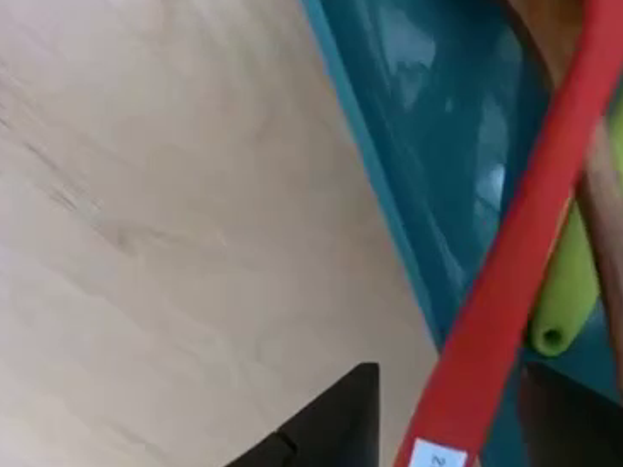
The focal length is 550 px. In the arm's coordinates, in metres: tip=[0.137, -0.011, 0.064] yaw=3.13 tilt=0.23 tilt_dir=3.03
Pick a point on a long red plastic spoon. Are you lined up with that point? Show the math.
Long red plastic spoon: pixel (468, 363)
Going straight down, the gripper lands at: (372, 259)
Error right in the picture ≈ 0.008 m
Error up in the picture ≈ -0.002 m
Picture right, in the arm's axes = (cos(yaw), sin(yaw)) = (cos(3.13), sin(3.13)) = (-1.000, 0.012)
Picture up, in the arm's axes = (-sin(yaw), cos(yaw)) = (-0.012, -1.000)
Move = error right · picture right + error up · picture up = 0.008 · (-1.000, 0.012) + (-0.002) · (-0.012, -1.000) = (-0.008, 0.002) m
New position = tip + move = (0.137, -0.011) + (-0.008, 0.002) = (0.129, -0.009) m
Length of the move = √((-0.008)² + 0.002²) = 0.008 m
Lined up (within 0.02 m)? 0.008 < 0.02, so yes
